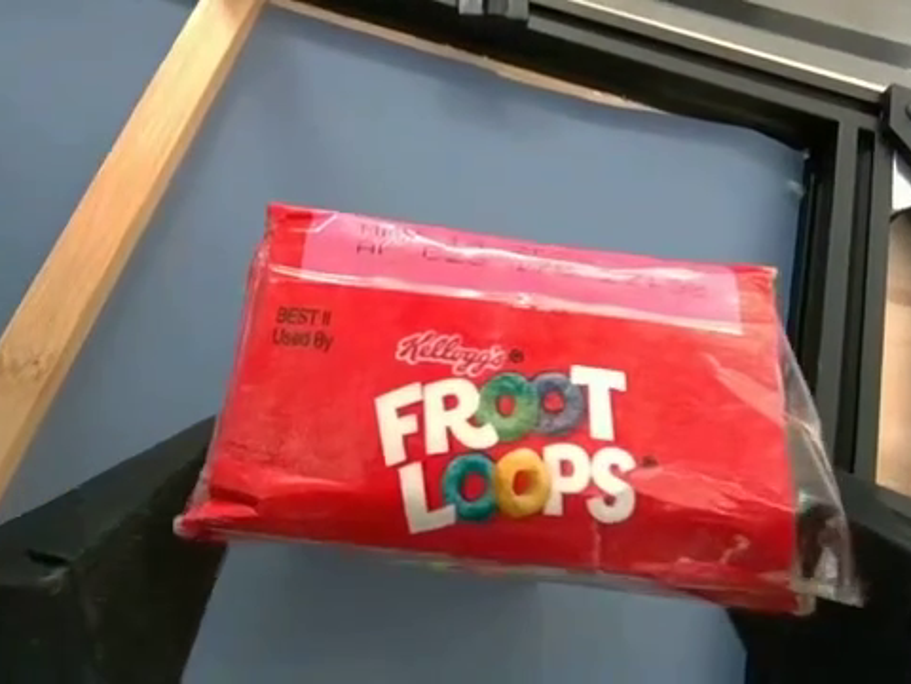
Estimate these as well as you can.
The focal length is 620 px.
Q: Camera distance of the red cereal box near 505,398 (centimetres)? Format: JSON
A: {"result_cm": 7.2}
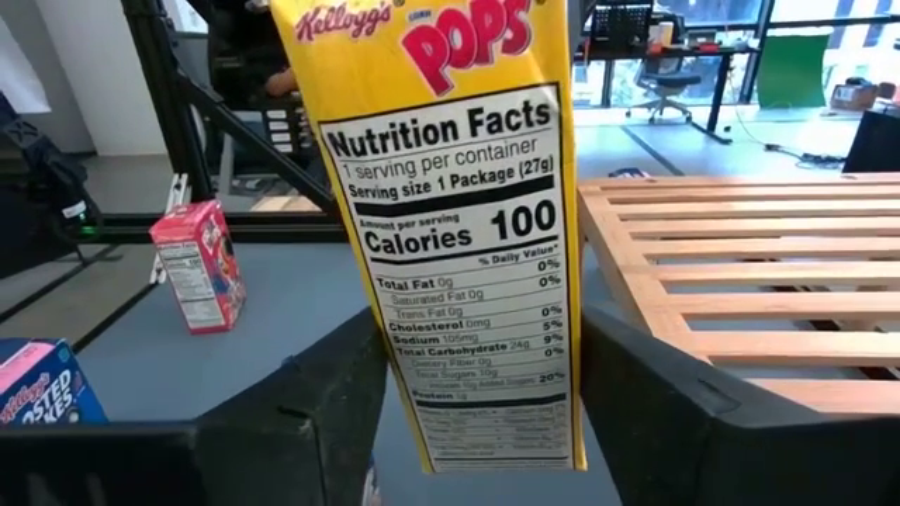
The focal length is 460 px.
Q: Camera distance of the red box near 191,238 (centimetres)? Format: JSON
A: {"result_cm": 42.2}
